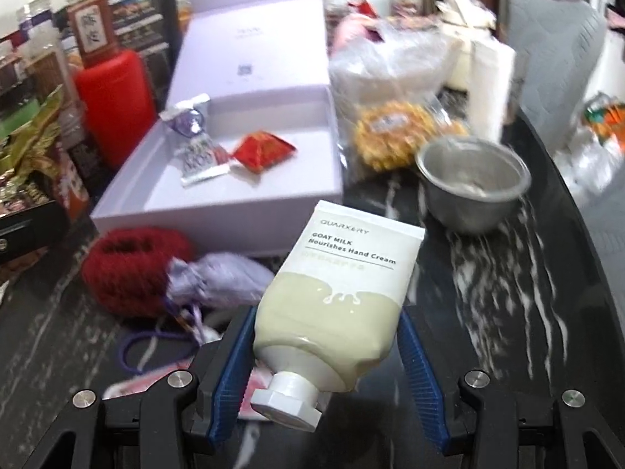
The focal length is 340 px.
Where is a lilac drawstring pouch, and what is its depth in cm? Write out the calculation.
Position in the image: (220, 282)
Opposite edges: (217, 253), (221, 309)
Apparent size = sqrt((221 - 217)**2 + (309 - 253)**2) = 56 px
Actual size ~ 3.6 cm
Depth = focal length * actual size / apparent size = 340 * 3.6 / 56 = 21.9 cm
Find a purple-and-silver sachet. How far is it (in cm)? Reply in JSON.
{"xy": [196, 153], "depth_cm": 35.6}
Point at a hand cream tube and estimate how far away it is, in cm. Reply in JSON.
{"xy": [336, 293], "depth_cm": 11.6}
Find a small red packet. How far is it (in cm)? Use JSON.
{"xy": [262, 150], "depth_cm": 34.9}
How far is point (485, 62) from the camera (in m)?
0.314
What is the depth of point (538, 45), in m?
0.578
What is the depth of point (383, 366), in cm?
20.0
